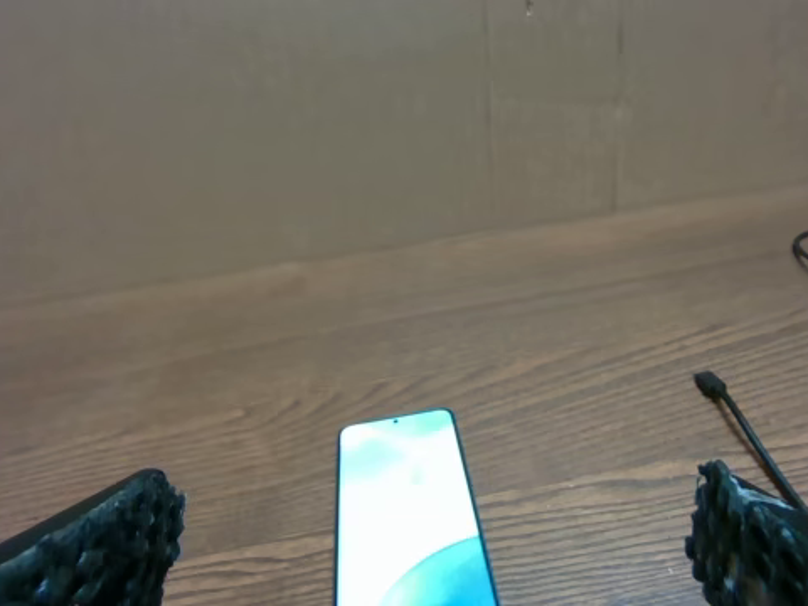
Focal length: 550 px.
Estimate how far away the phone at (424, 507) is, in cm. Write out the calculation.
True size ≈ 7.6 cm
Edges: (337, 507), (475, 507)
Size in pixels = 475 - 337 = 138 px
Distance from the camera = focal length × true size / size in pixels = 550 × 7.6 / 138 = 30.3 cm
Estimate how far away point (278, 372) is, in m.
0.431
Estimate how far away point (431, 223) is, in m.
0.627
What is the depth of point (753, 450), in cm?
31.4
